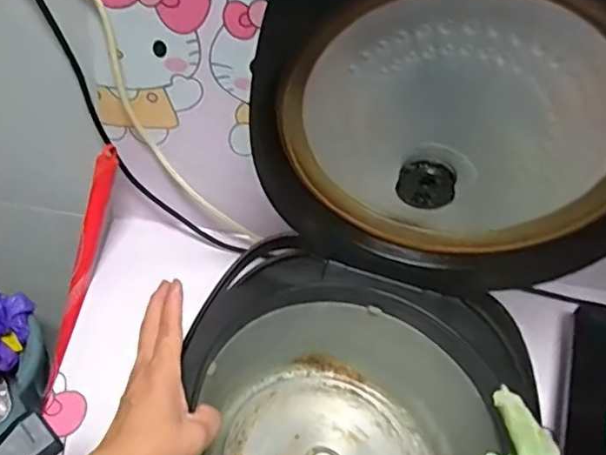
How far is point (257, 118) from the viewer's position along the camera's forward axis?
0.41m

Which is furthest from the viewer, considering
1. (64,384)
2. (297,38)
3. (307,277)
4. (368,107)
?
(64,384)

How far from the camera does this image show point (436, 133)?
1.394ft

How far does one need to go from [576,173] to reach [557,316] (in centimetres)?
32.2

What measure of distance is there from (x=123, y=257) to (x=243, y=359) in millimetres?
215

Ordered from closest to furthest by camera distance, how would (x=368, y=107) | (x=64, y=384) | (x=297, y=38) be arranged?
(x=297, y=38)
(x=368, y=107)
(x=64, y=384)

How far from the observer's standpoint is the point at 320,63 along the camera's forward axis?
0.39 meters

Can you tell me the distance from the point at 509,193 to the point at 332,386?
0.770 ft

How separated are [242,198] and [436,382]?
28.5cm

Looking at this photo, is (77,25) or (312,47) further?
(77,25)

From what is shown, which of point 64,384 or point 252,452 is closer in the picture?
point 252,452

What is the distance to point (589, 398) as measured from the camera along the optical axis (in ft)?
2.00

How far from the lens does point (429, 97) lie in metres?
0.41

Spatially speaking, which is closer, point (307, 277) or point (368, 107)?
point (368, 107)

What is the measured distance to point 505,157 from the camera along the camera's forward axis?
1.444 ft

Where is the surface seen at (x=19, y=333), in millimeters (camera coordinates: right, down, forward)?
(-362, 136, 706)

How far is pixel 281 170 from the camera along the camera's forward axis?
457 millimetres

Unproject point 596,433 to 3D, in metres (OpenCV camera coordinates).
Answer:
(0.259, 0.187, 0.584)

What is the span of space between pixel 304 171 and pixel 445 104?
0.11 metres

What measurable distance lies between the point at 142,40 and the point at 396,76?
0.830 ft

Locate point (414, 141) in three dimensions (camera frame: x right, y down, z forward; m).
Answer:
(0.075, -0.060, 0.434)

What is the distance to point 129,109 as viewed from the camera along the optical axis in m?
0.57

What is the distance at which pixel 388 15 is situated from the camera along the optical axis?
360 millimetres
